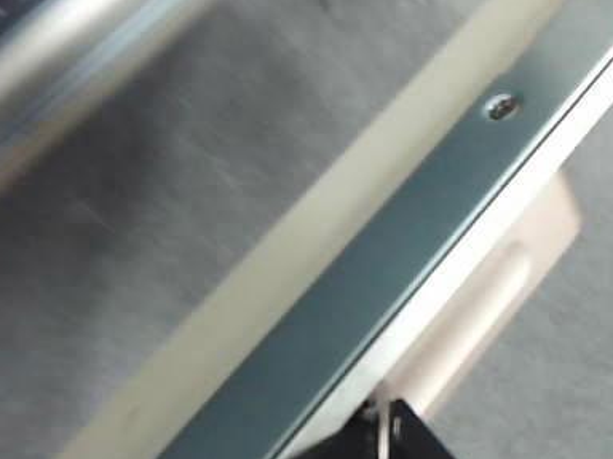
3D distance between the spot at pixel (577, 141) and the spot at pixel (535, 383): 7.9in
distance to the spot at pixel (109, 225) minus distance to the spot at pixel (229, 451): 6.5in
shallower of the spot at pixel (181, 381) and the spot at pixel (93, 180): The spot at pixel (181, 381)
